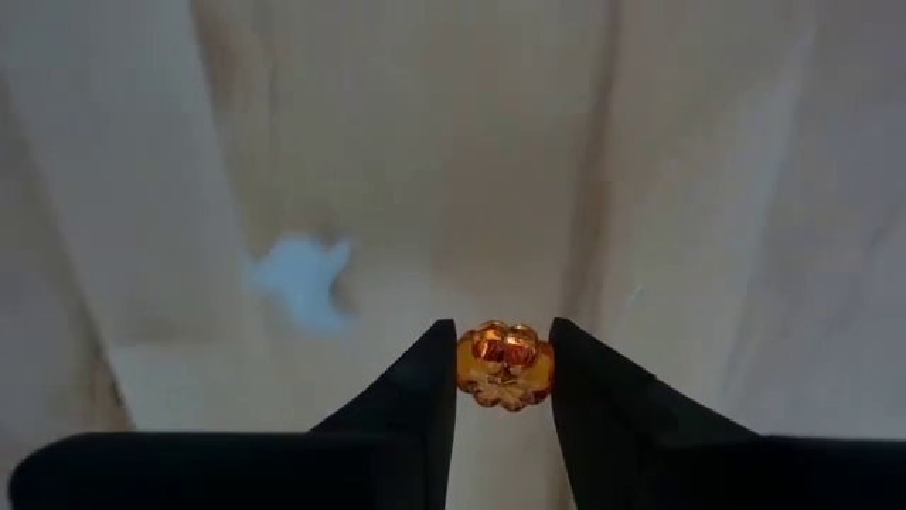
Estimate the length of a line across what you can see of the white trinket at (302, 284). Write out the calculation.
Actual size ≈ 2.2 cm
Endpoints: (252, 283), (335, 285)
Size in the image = √((335 − 252)² + (285 − 283)²) = 83 px
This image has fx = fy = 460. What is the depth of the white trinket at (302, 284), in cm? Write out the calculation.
Depth = focal length × actual size ÷ size in the image = 460 × 2.2 ÷ 83 = 12.2 cm
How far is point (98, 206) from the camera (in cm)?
10.9
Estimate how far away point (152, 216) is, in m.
0.11
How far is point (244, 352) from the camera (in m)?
0.13
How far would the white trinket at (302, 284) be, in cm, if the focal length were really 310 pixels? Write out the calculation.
Depth = focal length × actual size ÷ size in the image = 310 × 2.2 ÷ 83 = 8.2 cm
